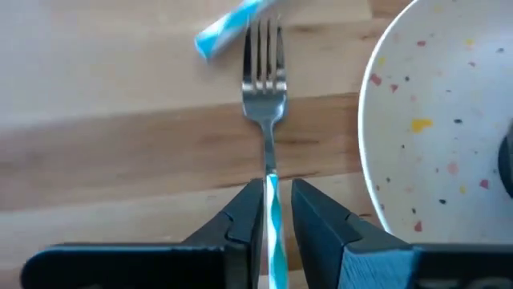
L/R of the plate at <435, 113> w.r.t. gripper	Right.
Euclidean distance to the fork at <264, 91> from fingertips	5.7 centimeters.
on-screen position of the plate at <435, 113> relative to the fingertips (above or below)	Above.
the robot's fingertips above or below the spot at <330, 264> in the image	Above.
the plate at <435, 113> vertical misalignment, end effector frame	Up by 2.3 centimeters.
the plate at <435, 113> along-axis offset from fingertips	4.7 centimeters.
